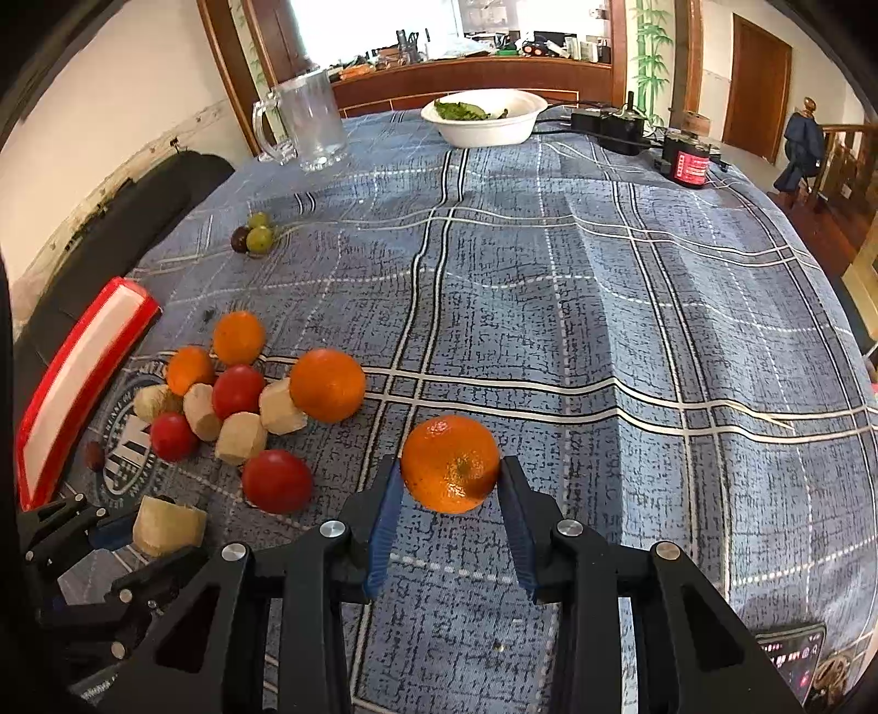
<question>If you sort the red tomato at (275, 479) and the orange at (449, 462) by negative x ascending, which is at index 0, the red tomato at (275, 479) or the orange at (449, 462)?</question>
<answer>the orange</answer>
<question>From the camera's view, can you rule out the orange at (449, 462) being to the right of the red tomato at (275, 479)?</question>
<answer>no</answer>
